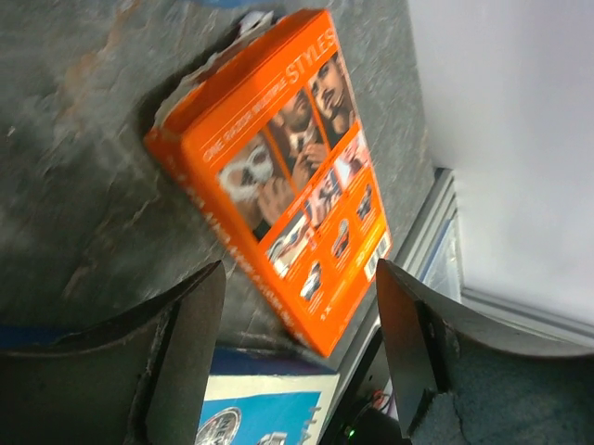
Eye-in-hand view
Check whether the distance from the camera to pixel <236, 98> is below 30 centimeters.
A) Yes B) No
A
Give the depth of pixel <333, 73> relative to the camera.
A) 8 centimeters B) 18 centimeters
B
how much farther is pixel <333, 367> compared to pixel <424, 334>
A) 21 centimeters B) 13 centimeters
A
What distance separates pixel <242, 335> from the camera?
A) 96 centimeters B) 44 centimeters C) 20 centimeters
C
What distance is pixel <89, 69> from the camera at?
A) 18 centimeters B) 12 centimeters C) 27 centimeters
B
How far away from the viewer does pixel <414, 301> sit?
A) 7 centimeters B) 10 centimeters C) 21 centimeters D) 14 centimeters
B
